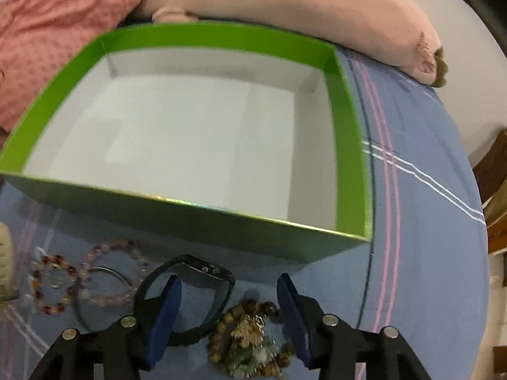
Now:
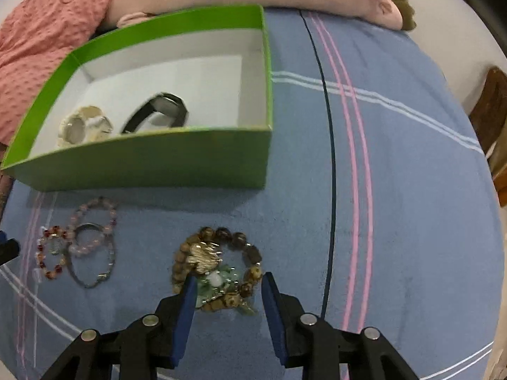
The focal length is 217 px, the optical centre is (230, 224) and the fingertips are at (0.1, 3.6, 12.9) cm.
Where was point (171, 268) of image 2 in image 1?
[208, 337]
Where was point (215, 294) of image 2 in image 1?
[256, 367]
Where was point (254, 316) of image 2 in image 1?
out of view
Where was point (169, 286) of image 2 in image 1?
[204, 353]
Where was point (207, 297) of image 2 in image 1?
[249, 370]
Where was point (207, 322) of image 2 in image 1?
out of view
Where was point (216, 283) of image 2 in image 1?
[260, 359]
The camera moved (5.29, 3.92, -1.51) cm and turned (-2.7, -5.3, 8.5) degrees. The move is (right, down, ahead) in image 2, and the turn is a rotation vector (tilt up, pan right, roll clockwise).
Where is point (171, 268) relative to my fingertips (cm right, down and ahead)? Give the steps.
Same point in image 1: (208, 337)
Lens distortion: significant, but it mostly cancels in the depth
With the camera's turn undone = (208, 337) rotated by (2.7, 5.3, -8.5) degrees = (244, 325)
Shift in x = 244 - 171 = 73 px
Pixels from centre = 244 - 230 = 14 px
Depth = (focal length * move right - pixels from centre * move ahead) / shift = (217 * 5.29 - 14 * (-1.51)) / 73 = (1147.93 - (-21.14)) / 73 = 1169.07 / 73 = 16.0 cm
Right of the camera ≈ -4.5 cm
Down from the camera ≈ 3.4 cm
Offset = (right, down, depth) - fingertips = (-4.5, 3.4, 16.0) - (0.1, 3.6, 12.9) = (-4.6, -0.2, 3.1) cm
Would closing now pinch that exact spot? no
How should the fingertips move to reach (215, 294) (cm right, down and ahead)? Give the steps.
Same point in image 1: (256, 367)
Lens distortion: too large to triangulate
Depth by eye ≈ 13.8 cm
Right of the camera ≈ -1.0 cm
Down from the camera ≈ 4.6 cm
Offset = (right, down, depth) - fingertips = (-1.0, 4.6, 13.8) - (0.1, 3.6, 12.9) = (-1.1, 1.0, 0.9) cm
Would closing now pinch that exact spot? maybe
